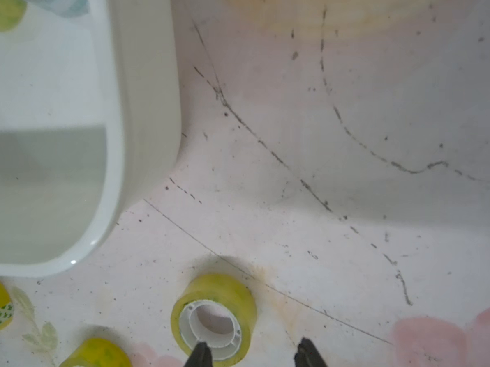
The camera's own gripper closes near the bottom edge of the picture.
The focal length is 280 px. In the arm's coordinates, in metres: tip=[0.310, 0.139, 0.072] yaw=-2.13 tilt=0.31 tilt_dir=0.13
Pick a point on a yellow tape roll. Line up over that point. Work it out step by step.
Yellow tape roll: at (220, 302)
Going straight down, the gripper lands at: (274, 272)
Offset right in the picture ≈ -0.026 m
Offset up in the picture ≈ -0.010 m
Picture right, in the arm's axes = (cos(yaw), sin(yaw)) = (cos(-2.13), sin(-2.13)) = (-0.531, -0.848)
Picture up, in the arm's axes = (-sin(yaw), cos(yaw)) = (0.848, -0.531)
Move = offset right × picture right + offset up × picture up = -0.026 × (-0.531, -0.848) + (-0.010) × (0.848, -0.531) = (0.005, 0.027) m
Target = tip + move = (0.310, 0.139) + (0.005, 0.027) = (0.315, 0.166) m
Distance to move = √(0.005² + 0.027²) = 0.027 m
Lined up before the move (within 0.02 m)? 0.027 ≥ 0.02, so no
